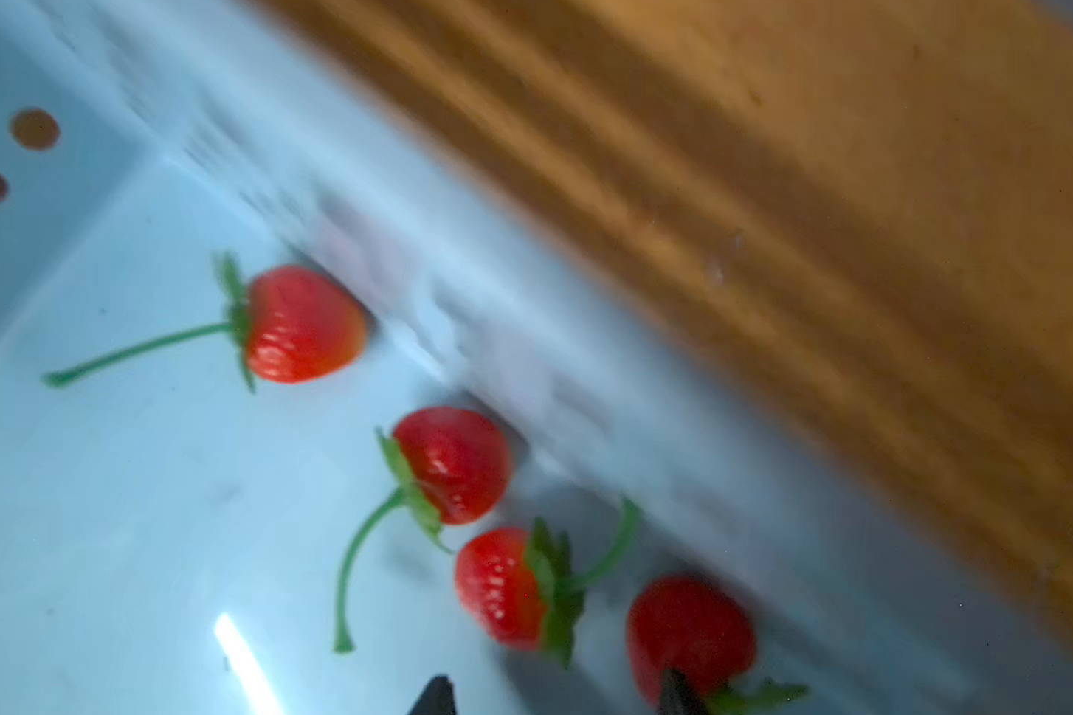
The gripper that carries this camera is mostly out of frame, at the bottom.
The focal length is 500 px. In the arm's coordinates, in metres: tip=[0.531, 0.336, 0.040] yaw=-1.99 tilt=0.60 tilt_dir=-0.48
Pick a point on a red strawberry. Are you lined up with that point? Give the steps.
Red strawberry: pixel (522, 589)
Spot straight below the gripper: (537, 673)
Offset right in the picture: about -0.003 m
Offset up in the picture: about 0.018 m
Picture right, in the arm's axes = (cos(yaw), sin(yaw)) = (cos(-1.99), sin(-1.99)) = (-0.407, -0.913)
Picture up, in the arm's axes = (-sin(yaw), cos(yaw)) = (0.913, -0.407)
Move = offset right * picture right + offset up * picture up = -0.003 * (-0.407, -0.913) + 0.018 * (0.913, -0.407) = (0.018, -0.005) m
Goal = tip + move = (0.531, 0.336) + (0.018, -0.005) = (0.549, 0.331) m
Length of the move = sqrt(0.018^2 + (-0.005)^2) = 0.019 m
Lined up (within 0.02 m)? 0.019 < 0.02, so yes
